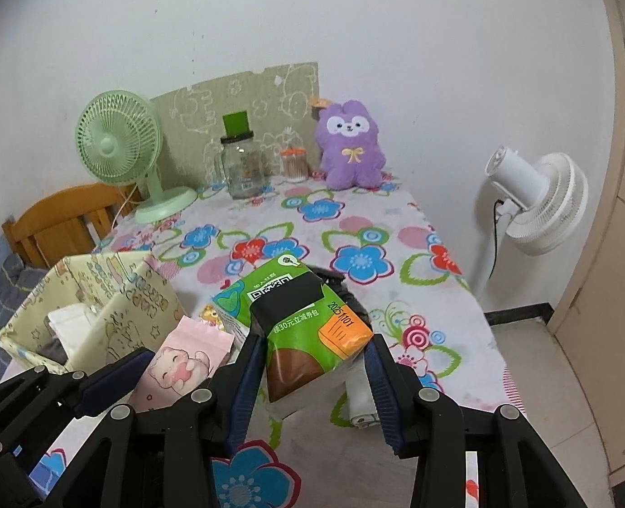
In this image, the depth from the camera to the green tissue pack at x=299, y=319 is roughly 11.8 cm.
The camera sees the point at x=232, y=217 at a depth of 51.5 cm.
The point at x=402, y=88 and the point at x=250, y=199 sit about 45.1 cm from each other.
